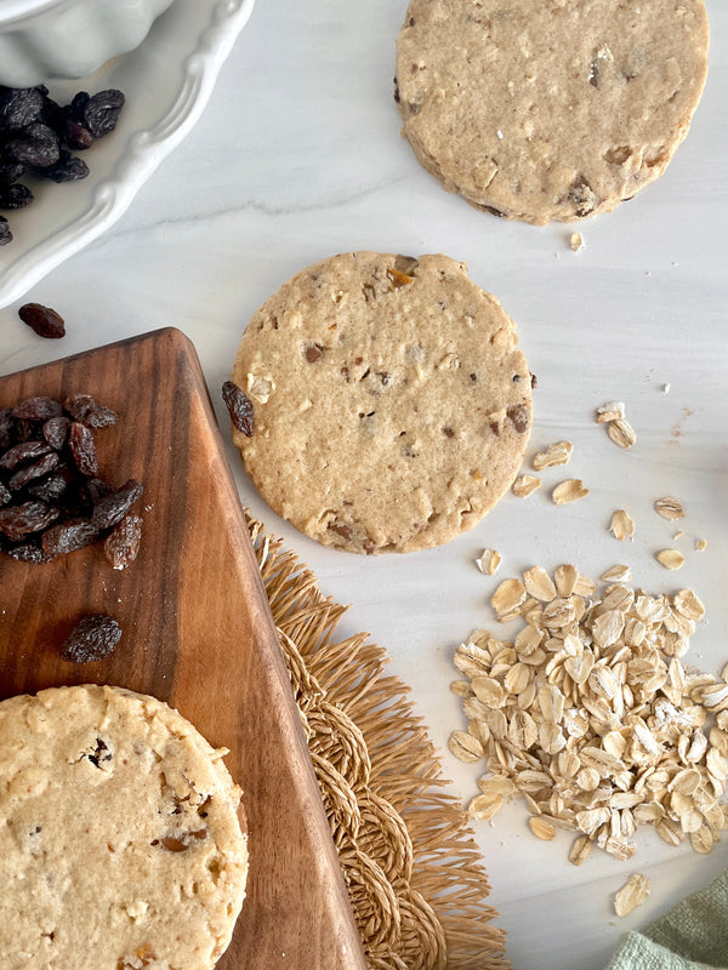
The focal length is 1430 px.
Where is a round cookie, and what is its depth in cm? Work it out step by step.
Pixel: (382, 400)
Edges: (365, 252), (402, 551)
Span in pixels = sqrt((402 - 365)**2 + (551 - 252)**2) = 301 px
Physical span ~ 6.8 cm
Distance = focal length * physical span / span in pixels = 1430 * 6.8 / 301 = 32.3 cm
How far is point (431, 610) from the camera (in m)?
0.332
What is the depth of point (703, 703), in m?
0.328
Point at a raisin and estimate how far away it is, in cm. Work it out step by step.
Pixel: (91, 639)
Edges: (61, 658), (117, 622)
Span in pixels = sqrt((117 - 61)**2 + (658 - 622)**2) = 67 px
Physical span ~ 1.4 cm
Distance = focal length * physical span / span in pixels = 1430 * 1.4 / 67 = 29.9 cm
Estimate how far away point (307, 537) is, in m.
0.330
